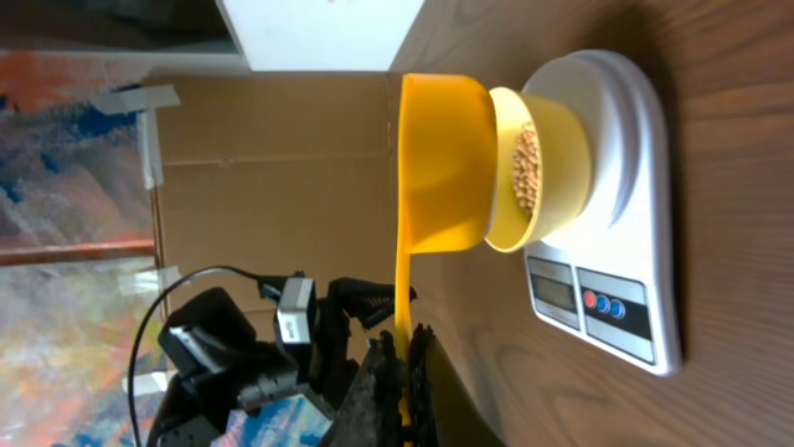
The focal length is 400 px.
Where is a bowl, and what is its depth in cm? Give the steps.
Position in the image: (558, 147)
Endpoints: (537, 240), (542, 98)
Apparent size = sqrt((542 - 537)^2 + (240 - 98)^2) = 142 px
Actual size ≈ 9.2 cm
Distance from the camera = focal length * actual size / apparent size = 400 * 9.2 / 142 = 25.9 cm
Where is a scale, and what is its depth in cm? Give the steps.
Position in the image: (599, 265)
Endpoints: (586, 51), (605, 349)
Apparent size = sqrt((605 - 586)^2 + (349 - 51)^2) = 299 px
Actual size ≈ 21.2 cm
Distance from the camera = focal length * actual size / apparent size = 400 * 21.2 / 299 = 28.4 cm
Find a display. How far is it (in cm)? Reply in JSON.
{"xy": [555, 292], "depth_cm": 34.9}
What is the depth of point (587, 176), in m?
0.259
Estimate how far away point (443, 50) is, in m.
0.631
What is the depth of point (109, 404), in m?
0.969
